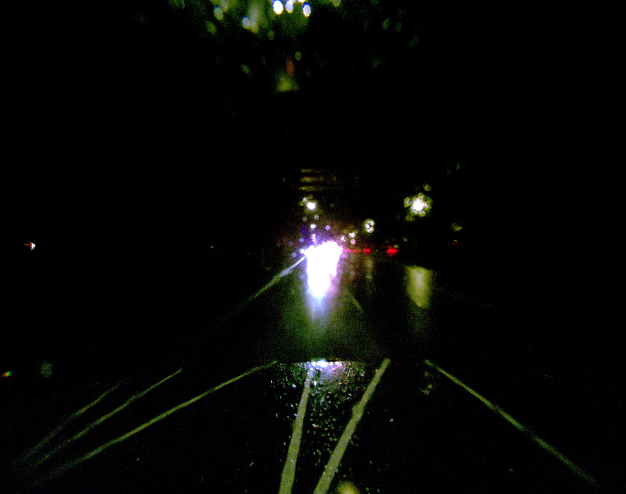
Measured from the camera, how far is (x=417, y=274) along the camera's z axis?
12142 mm

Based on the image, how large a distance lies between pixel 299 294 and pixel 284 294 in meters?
0.53

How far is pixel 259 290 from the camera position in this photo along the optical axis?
7924mm

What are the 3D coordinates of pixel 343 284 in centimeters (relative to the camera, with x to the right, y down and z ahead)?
(131, 156, 973)

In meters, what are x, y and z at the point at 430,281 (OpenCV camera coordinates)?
(5.21, 1.42, 9.90)

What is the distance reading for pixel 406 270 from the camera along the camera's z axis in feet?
46.6

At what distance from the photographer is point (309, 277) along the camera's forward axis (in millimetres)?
12062

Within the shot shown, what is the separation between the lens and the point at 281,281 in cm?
1134

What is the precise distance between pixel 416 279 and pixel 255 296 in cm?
748

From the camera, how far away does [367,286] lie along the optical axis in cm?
909

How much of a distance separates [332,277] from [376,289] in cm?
381

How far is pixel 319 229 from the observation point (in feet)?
189

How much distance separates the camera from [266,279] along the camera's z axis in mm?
10092

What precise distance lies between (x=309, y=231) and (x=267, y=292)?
51163 millimetres

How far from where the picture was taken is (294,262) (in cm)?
2170

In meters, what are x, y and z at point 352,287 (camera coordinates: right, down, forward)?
(1.54, 1.56, 8.92)
